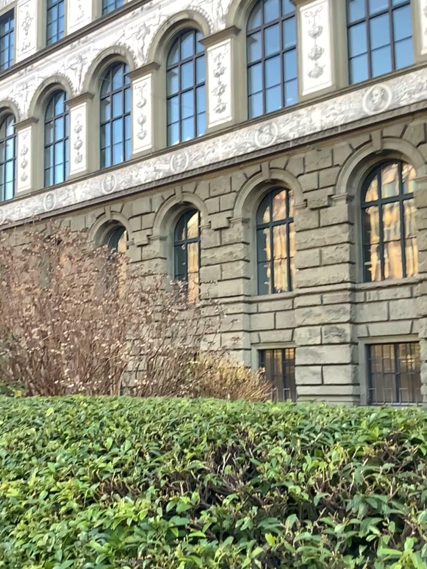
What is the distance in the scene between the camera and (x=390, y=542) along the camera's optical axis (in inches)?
87.7

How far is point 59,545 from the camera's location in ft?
9.16

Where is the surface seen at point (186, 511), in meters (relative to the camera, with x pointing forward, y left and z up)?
(2.79, 0.12, -0.98)

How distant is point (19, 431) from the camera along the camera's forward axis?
4037mm

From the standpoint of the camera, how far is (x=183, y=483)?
9.92 feet

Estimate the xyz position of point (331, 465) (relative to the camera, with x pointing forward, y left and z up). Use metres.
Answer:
(2.77, -0.50, -0.77)

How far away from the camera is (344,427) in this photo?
3244mm

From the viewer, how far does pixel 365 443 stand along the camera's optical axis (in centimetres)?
300

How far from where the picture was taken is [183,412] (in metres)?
3.97

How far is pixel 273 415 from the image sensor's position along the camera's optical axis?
369 centimetres

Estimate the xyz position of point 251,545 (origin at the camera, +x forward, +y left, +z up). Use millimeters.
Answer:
(2408, -142, -972)

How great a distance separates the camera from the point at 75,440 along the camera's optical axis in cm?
382
